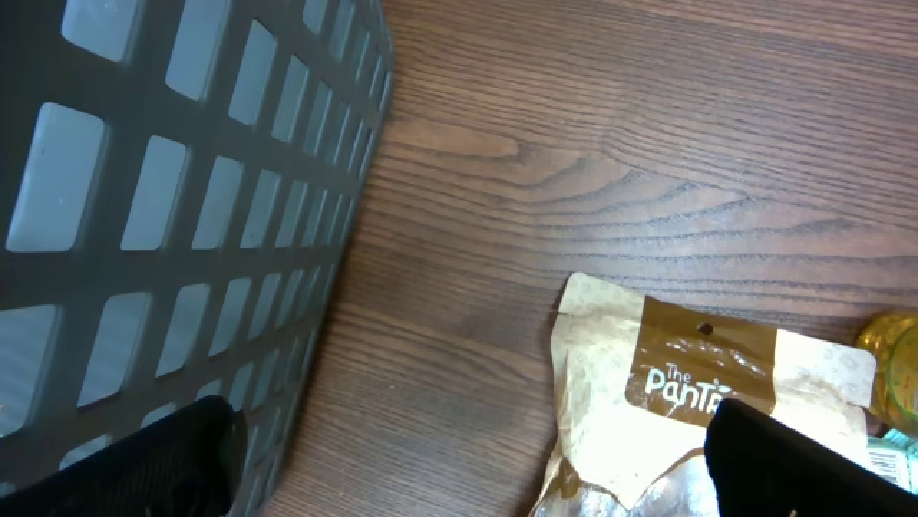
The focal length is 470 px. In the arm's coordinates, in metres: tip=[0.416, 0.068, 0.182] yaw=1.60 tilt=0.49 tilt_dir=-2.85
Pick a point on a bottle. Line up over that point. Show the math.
Bottle: at (887, 338)
Where the gripper would land: (502, 321)
Offset right in the picture ~ 0.193 m
Offset up in the picture ~ -0.002 m
Picture right, in the arm's axes = (cos(yaw), sin(yaw)) = (cos(1.60), sin(1.60)) = (-0.029, 1.000)
Picture up, in the arm's axes = (-sin(yaw), cos(yaw)) = (-1.000, -0.029)
Move = offset right * picture right + offset up * picture up = 0.193 * (-0.029, 1.000) + (-0.002) * (-1.000, -0.029) = (-0.004, 0.193) m
Target = tip + move = (0.416, 0.068) + (-0.004, 0.193) = (0.412, 0.261) m
Distance to move = sqrt((-0.004)**2 + 0.193**2) = 0.193 m
Lined up before the move (within 0.02 m)? 0.193 >= 0.02, so no
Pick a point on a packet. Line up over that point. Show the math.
Packet: at (651, 359)
Where the gripper would land: (502, 321)
Offset right in the picture ~ 0.079 m
Offset up in the picture ~ -0.014 m
Picture right, in the arm's axes = (cos(yaw), sin(yaw)) = (cos(1.60), sin(1.60)) = (-0.029, 1.000)
Picture up, in the arm's axes = (-sin(yaw), cos(yaw)) = (-1.000, -0.029)
Move = offset right * picture right + offset up * picture up = 0.079 * (-0.029, 1.000) + (-0.014) * (-1.000, -0.029) = (0.012, 0.079) m
Target = tip + move = (0.416, 0.068) + (0.012, 0.079) = (0.428, 0.147) m
Distance to move = sqrt(0.012**2 + 0.079**2) = 0.080 m
Lined up before the move (within 0.02 m)? 0.080 >= 0.02, so no
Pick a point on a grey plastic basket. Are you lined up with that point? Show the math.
Grey plastic basket: at (192, 112)
Where the gripper would land: (502, 321)
Offset right in the picture ~ -0.077 m
Offset up in the picture ~ 0.074 m
Picture right, in the arm's axes = (cos(yaw), sin(yaw)) = (cos(1.60), sin(1.60)) = (-0.029, 1.000)
Picture up, in the arm's axes = (-sin(yaw), cos(yaw)) = (-1.000, -0.029)
Move = offset right * picture right + offset up * picture up = -0.077 * (-0.029, 1.000) + 0.074 * (-1.000, -0.029) = (-0.072, -0.079) m
Target = tip + move = (0.416, 0.068) + (-0.072, -0.079) = (0.344, -0.011) m
Distance to move = sqrt((-0.072)**2 + (-0.079)**2) = 0.107 m
Lined up (within 0.02 m)? 0.107 >= 0.02, so no
